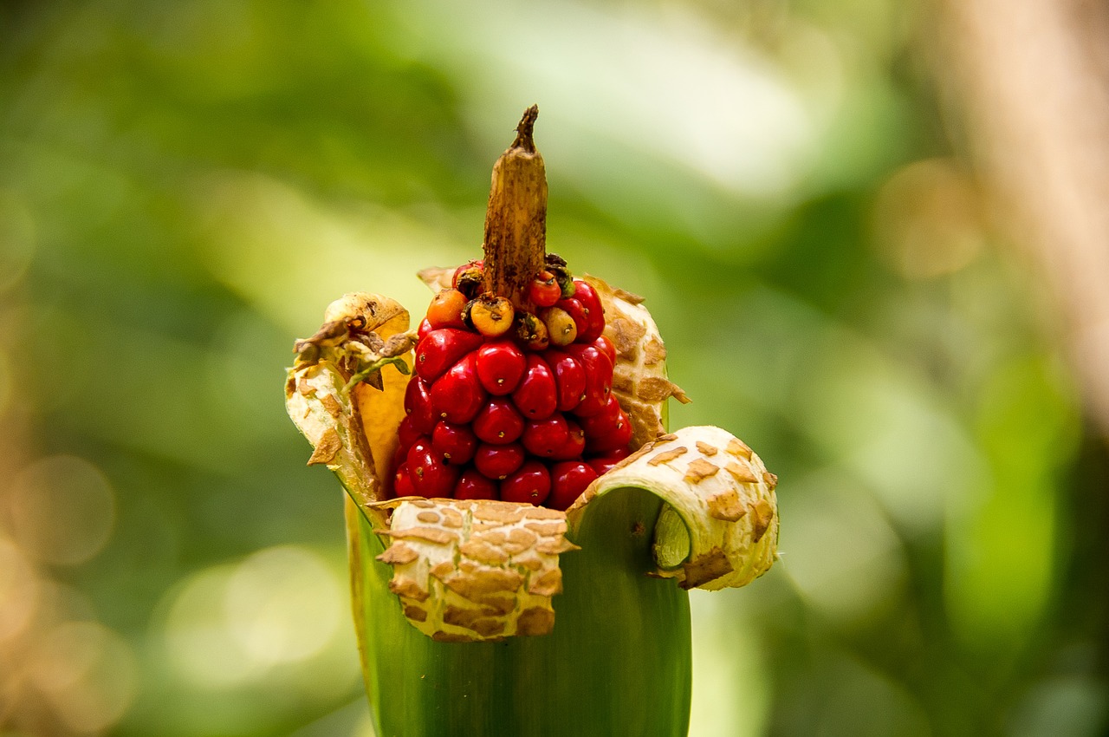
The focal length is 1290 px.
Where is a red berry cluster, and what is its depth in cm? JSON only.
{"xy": [511, 397], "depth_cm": 22.8}
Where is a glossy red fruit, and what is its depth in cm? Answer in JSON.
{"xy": [593, 379], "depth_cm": 23.1}
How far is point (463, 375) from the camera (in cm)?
22.5
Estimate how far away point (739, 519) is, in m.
0.21
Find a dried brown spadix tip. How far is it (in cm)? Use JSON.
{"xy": [517, 217], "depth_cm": 22.4}
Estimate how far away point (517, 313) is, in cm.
22.8
